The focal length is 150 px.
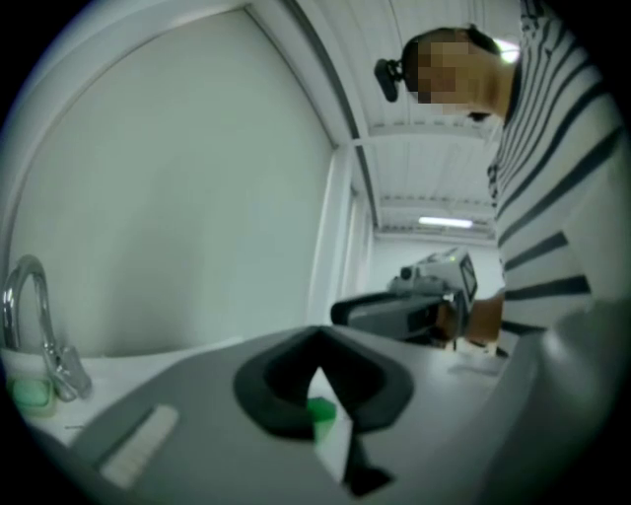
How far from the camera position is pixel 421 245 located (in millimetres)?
3646

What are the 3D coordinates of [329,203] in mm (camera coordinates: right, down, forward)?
(128, -468, 1343)

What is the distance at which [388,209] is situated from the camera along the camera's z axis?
2823 mm

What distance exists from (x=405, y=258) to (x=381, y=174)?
2579 mm

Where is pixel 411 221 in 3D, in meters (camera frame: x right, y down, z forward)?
(2.400, -0.813, 3.322)

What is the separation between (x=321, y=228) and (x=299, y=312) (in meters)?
0.735

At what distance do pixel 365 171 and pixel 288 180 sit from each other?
1633 mm

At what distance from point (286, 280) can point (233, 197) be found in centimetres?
57.4

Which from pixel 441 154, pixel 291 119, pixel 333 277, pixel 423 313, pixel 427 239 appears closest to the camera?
pixel 423 313

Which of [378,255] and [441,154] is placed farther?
[378,255]

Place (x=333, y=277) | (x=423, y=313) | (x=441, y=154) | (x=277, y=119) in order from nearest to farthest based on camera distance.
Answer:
(x=423, y=313) → (x=277, y=119) → (x=333, y=277) → (x=441, y=154)

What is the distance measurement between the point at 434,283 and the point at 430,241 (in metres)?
4.617

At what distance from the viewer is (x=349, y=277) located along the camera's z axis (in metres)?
2.085

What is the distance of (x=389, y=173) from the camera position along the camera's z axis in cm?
206.4

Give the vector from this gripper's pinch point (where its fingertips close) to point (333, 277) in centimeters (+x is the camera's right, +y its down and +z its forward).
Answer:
(14.0, 14.8, 111.9)

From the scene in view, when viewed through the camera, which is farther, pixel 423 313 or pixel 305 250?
pixel 305 250

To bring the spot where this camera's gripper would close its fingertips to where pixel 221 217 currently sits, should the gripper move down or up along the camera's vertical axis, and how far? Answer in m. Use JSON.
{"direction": "up", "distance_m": 0.192}

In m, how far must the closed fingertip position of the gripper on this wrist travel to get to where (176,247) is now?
0.519

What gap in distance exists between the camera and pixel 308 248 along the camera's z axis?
3.765 ft

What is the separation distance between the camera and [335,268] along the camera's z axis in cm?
125.1

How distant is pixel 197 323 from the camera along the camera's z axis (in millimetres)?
428

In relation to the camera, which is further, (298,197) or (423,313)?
(298,197)

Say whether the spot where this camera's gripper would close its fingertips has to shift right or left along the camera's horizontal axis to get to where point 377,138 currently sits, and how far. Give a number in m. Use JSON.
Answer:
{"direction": "right", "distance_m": 0.675}

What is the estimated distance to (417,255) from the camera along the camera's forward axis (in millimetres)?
3631

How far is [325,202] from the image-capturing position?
1.357m

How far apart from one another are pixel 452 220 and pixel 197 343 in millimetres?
3929

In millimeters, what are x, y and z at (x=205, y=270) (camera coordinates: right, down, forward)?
(-398, 62, 464)
